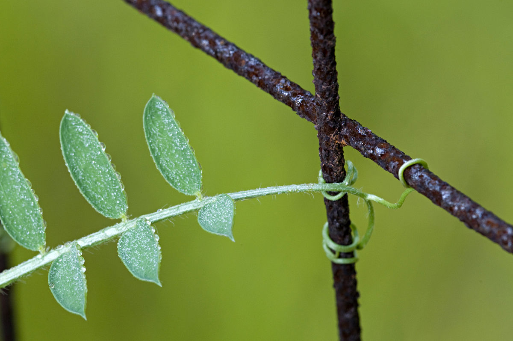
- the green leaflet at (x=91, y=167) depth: 9 cm
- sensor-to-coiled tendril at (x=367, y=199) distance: 9 cm
